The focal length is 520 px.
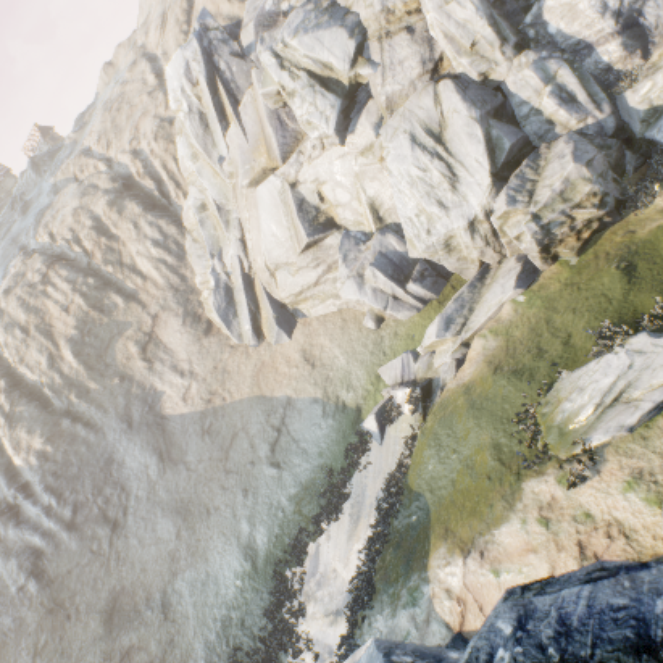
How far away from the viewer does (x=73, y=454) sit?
3139cm

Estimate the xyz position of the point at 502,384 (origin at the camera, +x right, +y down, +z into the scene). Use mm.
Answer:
(4915, 1519, 14847)

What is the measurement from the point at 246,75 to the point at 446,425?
19.6 meters

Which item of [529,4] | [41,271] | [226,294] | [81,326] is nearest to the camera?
[529,4]

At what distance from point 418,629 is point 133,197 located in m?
35.2

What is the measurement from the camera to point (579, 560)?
34.2 ft

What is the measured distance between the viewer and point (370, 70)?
1995 centimetres

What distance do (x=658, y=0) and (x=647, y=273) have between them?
8139 millimetres

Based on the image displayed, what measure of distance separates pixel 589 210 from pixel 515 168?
3.62 m

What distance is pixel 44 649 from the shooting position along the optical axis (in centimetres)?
2554

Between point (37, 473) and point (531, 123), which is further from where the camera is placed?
point (37, 473)

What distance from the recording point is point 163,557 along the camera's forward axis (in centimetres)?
2526

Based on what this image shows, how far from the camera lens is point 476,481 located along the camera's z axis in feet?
47.2

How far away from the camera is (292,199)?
24509 mm

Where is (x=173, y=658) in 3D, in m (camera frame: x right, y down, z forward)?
(-6.47, 13.37, 21.49)

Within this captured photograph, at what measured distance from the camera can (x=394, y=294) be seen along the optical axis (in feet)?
70.2

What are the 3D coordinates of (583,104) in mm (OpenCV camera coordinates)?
(7752, -7019, 15681)

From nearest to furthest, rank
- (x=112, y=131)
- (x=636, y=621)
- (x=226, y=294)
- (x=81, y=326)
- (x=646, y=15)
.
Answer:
(x=636, y=621)
(x=646, y=15)
(x=226, y=294)
(x=81, y=326)
(x=112, y=131)

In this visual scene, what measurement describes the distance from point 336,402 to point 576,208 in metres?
12.2

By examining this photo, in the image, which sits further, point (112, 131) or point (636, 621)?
point (112, 131)

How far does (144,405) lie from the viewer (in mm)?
31094

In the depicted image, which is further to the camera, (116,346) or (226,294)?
(116,346)

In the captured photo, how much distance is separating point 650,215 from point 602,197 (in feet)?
4.36
